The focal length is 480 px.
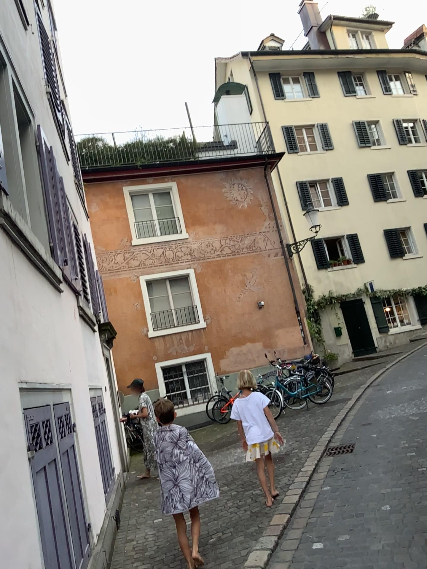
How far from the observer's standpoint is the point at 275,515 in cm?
421

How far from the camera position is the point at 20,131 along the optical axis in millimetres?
3725

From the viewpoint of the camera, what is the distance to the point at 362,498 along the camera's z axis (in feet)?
13.8

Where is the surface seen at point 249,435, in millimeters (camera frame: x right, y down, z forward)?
(343, 1508, 4691)

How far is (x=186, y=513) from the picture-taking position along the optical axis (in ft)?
11.7

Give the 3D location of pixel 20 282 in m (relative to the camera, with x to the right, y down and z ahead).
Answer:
(-1.07, 0.00, 2.62)

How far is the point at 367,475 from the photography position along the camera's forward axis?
185 inches

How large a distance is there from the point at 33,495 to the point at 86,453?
2138 mm

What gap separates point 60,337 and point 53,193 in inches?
56.1

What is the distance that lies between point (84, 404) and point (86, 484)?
87 cm

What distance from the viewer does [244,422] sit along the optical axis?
4.73 metres

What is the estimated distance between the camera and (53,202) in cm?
432

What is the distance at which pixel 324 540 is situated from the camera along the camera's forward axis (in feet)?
11.8

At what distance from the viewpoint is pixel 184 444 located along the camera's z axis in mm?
3670

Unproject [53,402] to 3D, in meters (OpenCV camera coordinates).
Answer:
(-1.04, 0.77, 3.08)
